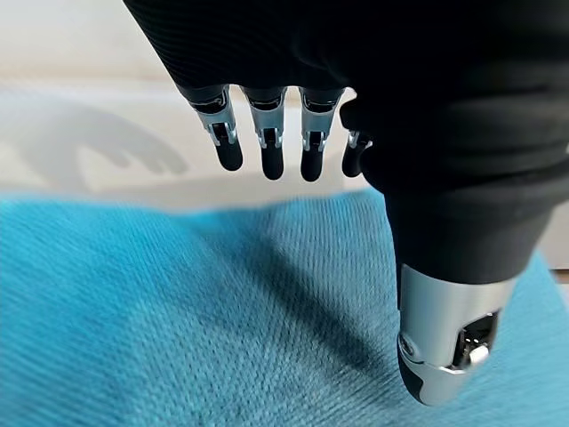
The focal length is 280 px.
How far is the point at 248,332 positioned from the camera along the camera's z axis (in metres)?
0.102

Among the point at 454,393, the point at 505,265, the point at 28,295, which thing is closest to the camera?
the point at 505,265

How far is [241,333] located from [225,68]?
3.38 inches

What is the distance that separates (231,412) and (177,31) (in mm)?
108

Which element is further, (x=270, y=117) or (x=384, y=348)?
(x=270, y=117)

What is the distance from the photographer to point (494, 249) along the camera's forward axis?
5.3 centimetres

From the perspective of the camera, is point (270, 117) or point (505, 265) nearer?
point (505, 265)

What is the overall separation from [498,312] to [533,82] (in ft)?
0.150

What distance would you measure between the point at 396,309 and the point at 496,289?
57 mm

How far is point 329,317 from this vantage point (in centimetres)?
10.7

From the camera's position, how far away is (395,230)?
2.53 inches

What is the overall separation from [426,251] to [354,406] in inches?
2.65

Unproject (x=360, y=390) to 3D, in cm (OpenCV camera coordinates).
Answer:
(2.5, 5.7, 9.8)

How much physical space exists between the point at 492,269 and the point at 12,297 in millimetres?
158

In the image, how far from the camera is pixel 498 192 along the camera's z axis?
4.8 centimetres

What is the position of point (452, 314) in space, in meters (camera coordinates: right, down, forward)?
(0.036, 0.019, 0.063)

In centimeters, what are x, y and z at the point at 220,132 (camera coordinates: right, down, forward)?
(-3.4, -4.8, 13.6)

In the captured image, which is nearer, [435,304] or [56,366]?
[435,304]

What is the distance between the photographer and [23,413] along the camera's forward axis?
0.087 m

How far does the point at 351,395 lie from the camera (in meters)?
0.097

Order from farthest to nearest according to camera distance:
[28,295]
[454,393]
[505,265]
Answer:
[28,295]
[454,393]
[505,265]

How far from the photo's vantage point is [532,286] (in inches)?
6.30

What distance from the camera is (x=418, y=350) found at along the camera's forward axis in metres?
0.074
